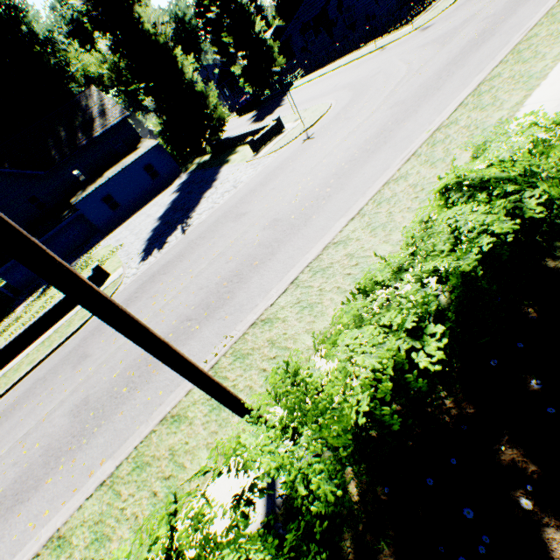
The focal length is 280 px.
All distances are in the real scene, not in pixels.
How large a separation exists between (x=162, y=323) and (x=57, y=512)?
472 cm

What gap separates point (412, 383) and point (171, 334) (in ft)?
23.5

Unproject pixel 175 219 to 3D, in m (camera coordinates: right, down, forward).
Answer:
(-6.53, -3.80, 17.48)

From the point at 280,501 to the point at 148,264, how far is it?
1253 centimetres

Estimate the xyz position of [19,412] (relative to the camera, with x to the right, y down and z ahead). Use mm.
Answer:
(-8941, 4553, 9617)

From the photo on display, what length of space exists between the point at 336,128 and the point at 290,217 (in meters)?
7.31

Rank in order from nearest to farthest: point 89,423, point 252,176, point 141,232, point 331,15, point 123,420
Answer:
point 123,420
point 89,423
point 252,176
point 141,232
point 331,15

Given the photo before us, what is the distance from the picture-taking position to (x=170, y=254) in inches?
520

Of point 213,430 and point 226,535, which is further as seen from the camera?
point 213,430

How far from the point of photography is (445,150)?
7.51 metres

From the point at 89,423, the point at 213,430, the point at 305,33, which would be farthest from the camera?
the point at 305,33

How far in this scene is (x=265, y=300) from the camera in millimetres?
7090

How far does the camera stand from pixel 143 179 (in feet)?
93.1

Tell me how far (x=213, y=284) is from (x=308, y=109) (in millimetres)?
16671

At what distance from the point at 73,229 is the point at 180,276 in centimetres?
2739

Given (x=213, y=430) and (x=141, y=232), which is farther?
(x=141, y=232)

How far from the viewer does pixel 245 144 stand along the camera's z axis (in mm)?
23000

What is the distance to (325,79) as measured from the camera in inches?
1006

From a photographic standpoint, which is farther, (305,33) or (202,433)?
(305,33)

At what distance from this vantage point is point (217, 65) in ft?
251

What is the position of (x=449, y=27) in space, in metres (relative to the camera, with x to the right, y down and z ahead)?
(9.92, -14.79, 16.41)

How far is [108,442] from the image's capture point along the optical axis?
20.9 ft

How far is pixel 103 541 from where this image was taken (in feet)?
15.0
